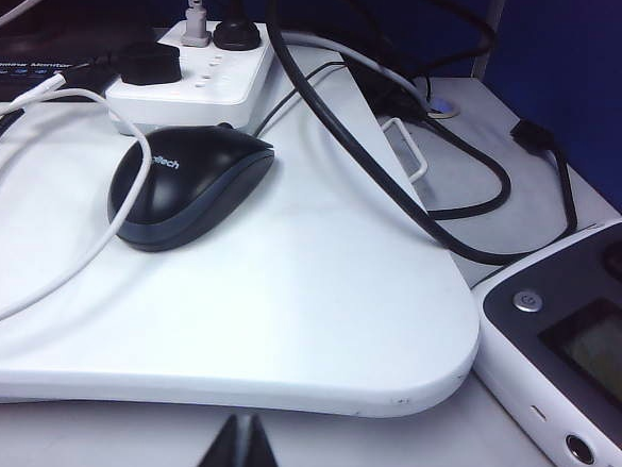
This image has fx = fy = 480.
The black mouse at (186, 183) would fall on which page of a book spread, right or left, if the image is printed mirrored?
right
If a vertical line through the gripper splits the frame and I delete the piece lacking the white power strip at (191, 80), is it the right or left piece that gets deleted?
right
